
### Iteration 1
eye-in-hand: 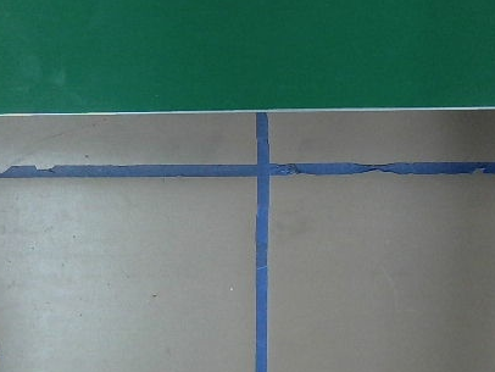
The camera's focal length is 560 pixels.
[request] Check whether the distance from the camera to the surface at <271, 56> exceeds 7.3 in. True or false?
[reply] true
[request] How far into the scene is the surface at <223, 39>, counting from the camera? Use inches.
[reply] roughly 15.2 in

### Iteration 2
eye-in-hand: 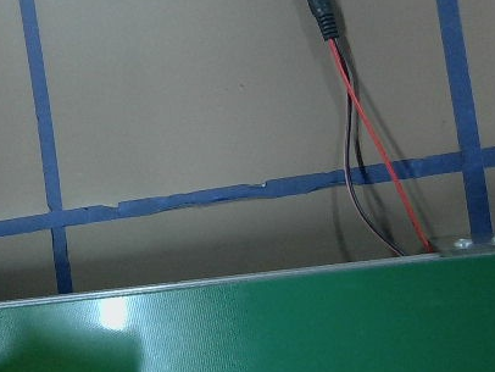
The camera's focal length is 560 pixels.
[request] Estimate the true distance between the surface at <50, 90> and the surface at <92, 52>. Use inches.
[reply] roughly 1.4 in
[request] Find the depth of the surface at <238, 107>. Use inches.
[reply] roughly 12.5 in
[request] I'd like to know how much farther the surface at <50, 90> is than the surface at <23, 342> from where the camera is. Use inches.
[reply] roughly 3.0 in
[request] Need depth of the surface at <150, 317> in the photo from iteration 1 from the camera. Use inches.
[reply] roughly 19.4 in

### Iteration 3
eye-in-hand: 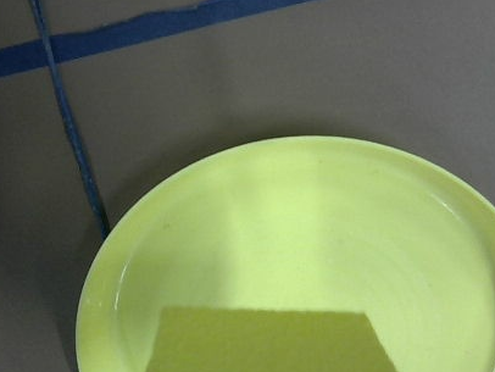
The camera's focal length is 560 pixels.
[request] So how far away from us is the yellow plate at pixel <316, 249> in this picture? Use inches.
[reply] roughly 9.6 in
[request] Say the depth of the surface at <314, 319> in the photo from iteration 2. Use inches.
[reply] roughly 9.3 in
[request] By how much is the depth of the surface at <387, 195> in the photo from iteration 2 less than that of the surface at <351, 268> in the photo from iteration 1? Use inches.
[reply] 7.5 in
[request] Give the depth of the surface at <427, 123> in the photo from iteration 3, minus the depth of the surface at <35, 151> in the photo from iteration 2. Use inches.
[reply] -4.4 in
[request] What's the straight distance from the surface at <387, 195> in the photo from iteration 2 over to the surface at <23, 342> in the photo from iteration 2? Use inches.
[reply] roughly 7.8 in
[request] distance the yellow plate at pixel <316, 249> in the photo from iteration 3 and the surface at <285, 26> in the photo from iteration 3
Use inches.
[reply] roughly 3.6 in
